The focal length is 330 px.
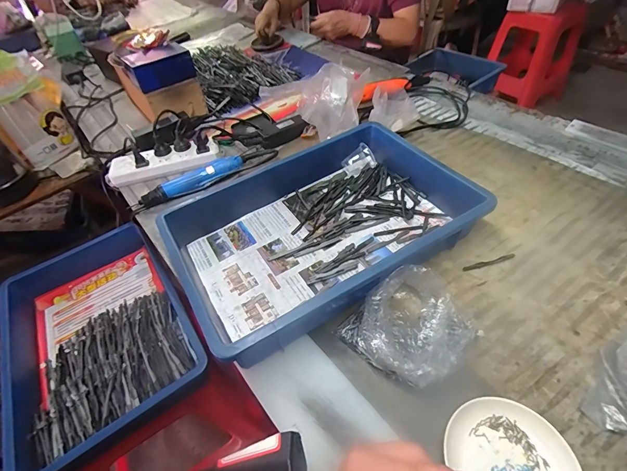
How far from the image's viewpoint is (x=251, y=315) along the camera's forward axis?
45.2cm

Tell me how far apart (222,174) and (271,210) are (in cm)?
15.5

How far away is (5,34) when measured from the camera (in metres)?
1.295

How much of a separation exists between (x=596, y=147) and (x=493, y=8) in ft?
5.605

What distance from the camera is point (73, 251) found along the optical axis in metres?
0.725

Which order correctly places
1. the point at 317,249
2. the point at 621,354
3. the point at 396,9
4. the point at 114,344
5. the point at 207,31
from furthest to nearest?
the point at 207,31 → the point at 396,9 → the point at 114,344 → the point at 317,249 → the point at 621,354

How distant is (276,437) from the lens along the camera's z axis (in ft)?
0.875

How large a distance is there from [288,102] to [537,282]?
0.704 m

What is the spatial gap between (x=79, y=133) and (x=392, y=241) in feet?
3.309

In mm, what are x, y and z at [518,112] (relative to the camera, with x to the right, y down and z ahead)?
(454, -271, 730)

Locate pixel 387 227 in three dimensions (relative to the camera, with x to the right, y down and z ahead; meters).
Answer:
(0.123, -0.013, 0.546)

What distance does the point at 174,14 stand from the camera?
57.45 inches

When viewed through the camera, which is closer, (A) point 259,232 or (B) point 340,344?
(B) point 340,344

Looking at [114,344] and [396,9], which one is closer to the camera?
[114,344]

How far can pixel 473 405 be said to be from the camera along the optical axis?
13.89 inches

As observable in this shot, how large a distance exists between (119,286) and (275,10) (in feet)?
3.223

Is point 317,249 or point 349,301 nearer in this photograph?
point 349,301

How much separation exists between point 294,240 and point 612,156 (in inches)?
24.28

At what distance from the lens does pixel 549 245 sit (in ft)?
1.653

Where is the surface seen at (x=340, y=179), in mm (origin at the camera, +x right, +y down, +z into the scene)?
(50, -107, 630)

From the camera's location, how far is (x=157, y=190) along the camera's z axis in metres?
0.632

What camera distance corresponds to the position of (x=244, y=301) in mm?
467

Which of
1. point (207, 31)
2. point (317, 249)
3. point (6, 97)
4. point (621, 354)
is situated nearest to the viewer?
point (621, 354)
